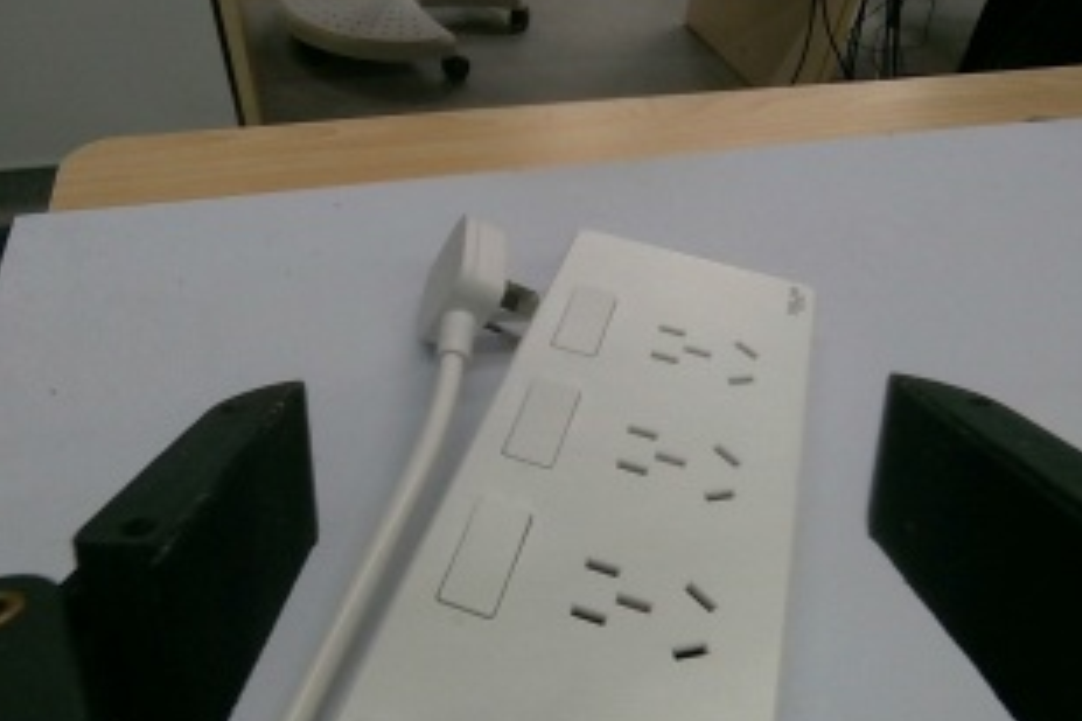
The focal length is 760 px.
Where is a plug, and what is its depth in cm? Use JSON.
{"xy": [470, 292], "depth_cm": 23.7}
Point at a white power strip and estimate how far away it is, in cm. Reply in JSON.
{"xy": [562, 673], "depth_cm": 16.0}
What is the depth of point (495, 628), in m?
0.166
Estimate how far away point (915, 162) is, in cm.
37.1
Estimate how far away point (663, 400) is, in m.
0.216
